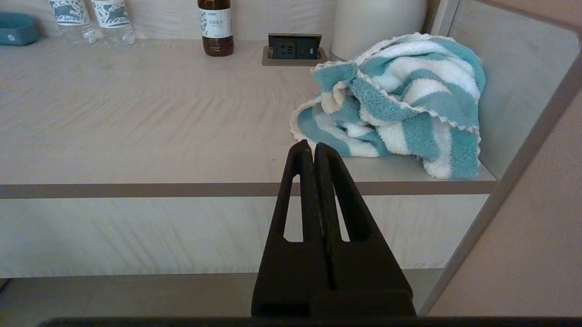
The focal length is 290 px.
Does the surface at (x=554, y=275) appear deeper in the image than the surface at (x=125, y=26)? Return JSON.
Answer:
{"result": false}
What is the distance between the camera and the surface at (x=454, y=121) in mm? Return JSON.
Answer:
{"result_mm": 269}
Which one is more in the foreground, the surface at (x=120, y=91) or the surface at (x=428, y=144)? Return JSON.
Answer:
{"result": "surface at (x=428, y=144)"}
How far into the scene is the surface at (x=96, y=215), counting from the camera in mm? Return JSON.
Answer:
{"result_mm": 320}
Need depth of the surface at (x=258, y=76) from the camera. I need it in mm. Return JSON.
Answer:
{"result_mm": 540}
